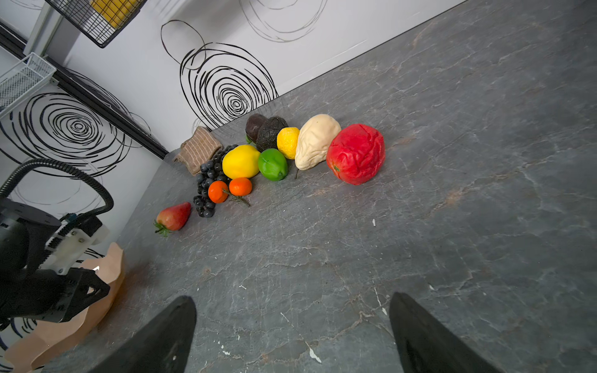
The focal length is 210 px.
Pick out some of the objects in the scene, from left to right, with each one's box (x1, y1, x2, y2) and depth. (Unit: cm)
1. red strawberry: [154, 202, 191, 237], 45.8 cm
2. brown striped cloth bag: [174, 126, 222, 176], 66.7 cm
3. small orange tangerine: [208, 181, 229, 204], 42.5 cm
4. yellow lemon: [222, 145, 261, 179], 40.3 cm
5. small orange tangerine: [229, 177, 252, 196], 39.7 cm
6. dark avocado: [246, 113, 267, 142], 45.2 cm
7. dark avocado: [255, 116, 288, 152], 40.6 cm
8. green lime: [258, 148, 288, 181], 36.2 cm
9. yellow lemon: [277, 127, 300, 159], 36.8 cm
10. beige wrinkled fruit: [295, 114, 341, 170], 31.5 cm
11. red pomegranate: [326, 124, 385, 185], 25.0 cm

